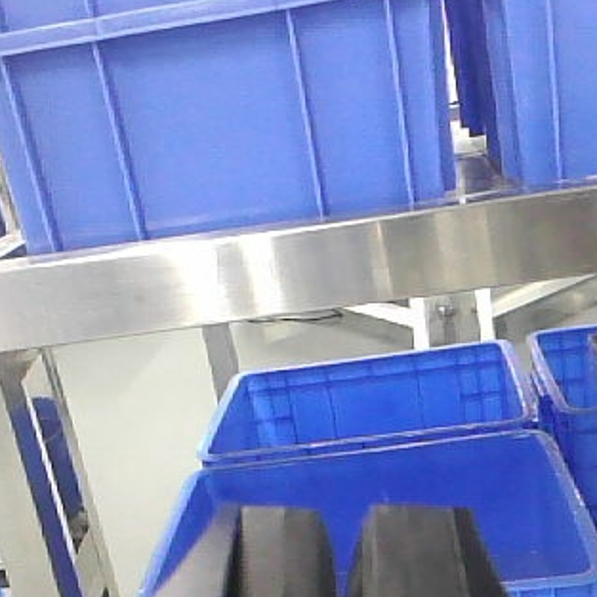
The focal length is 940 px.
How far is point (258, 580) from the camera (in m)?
0.102
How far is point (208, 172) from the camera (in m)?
0.668
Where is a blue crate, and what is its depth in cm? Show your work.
Position in the image: (283, 103)
Endpoints: (1, 151), (445, 79)
Size in the image = √((445 − 1)² + (151 − 79)²) = 450 px
Real size ≈ 31.6 cm
Distance = focal length × real size ÷ size in the image = 940 × 31.6 ÷ 450 = 66.0 cm
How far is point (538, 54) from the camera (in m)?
0.644
